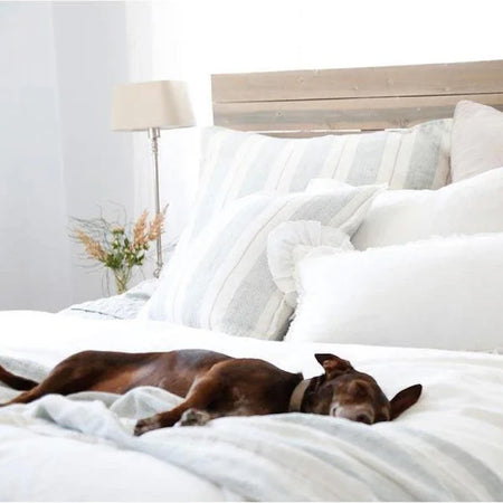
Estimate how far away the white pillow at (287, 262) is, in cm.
205.7
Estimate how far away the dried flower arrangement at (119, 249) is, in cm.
322.7
